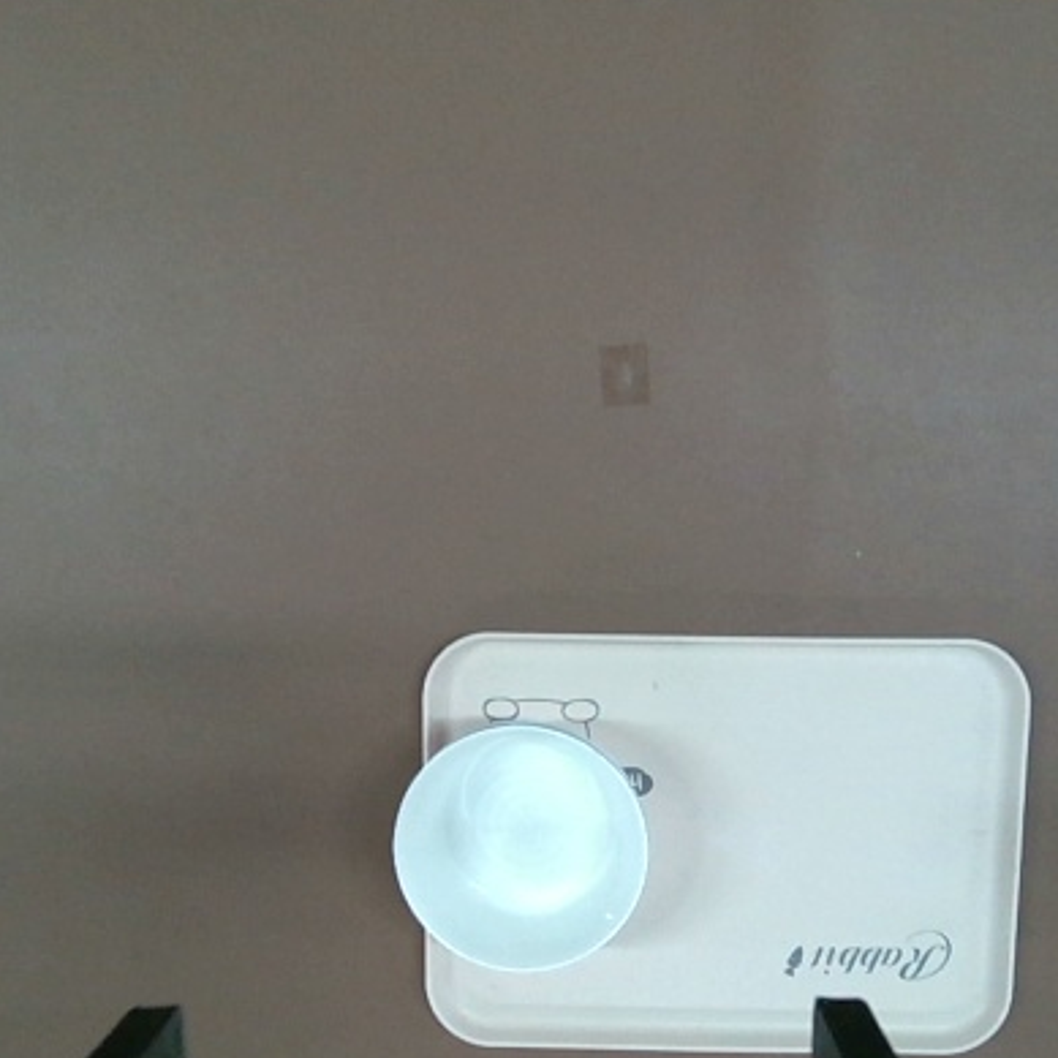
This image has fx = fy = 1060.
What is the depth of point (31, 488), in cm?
53.7
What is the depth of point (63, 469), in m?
0.535
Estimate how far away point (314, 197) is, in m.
0.517
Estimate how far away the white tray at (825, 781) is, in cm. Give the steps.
Physical span ≈ 21.8 cm
Edge pixels: (721, 1048), (726, 640)
Span in pixels = √((726 - 721)² + (1048 - 640)²) = 408 px
Distance = focal length · physical span / span in pixels = 1060 · 21.8 / 408 = 56.6 cm
